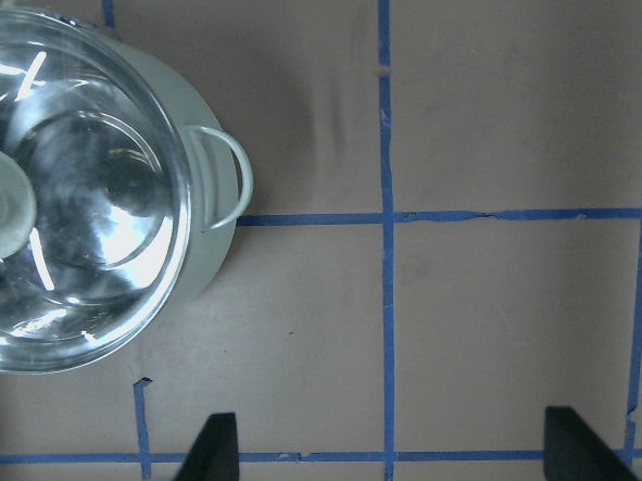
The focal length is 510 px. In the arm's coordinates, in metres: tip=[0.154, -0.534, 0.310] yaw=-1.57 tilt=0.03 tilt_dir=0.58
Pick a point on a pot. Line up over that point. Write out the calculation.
Pot: at (122, 198)
Going straight down, the gripper lands at: (368, 271)
Error right in the picture: about -0.206 m
Error up in the picture: about 0.072 m
Picture right, in the arm's axes = (cos(yaw), sin(yaw)) = (cos(-1.57), sin(-1.57)) = (0.001, -1.000)
Picture up, in the arm's axes = (-sin(yaw), cos(yaw)) = (1.000, 0.001)
Move = error right * picture right + error up * picture up = -0.206 * (0.001, -1.000) + 0.072 * (1.000, 0.001) = (0.072, 0.206) m
New position = tip + move = (0.154, -0.534) + (0.072, 0.206) = (0.226, -0.328) m
Length of the move = sqrt(0.072^2 + 0.206^2) = 0.218 m
Lined up to begin with (within 0.02 m)? 0.218 >= 0.02, so no
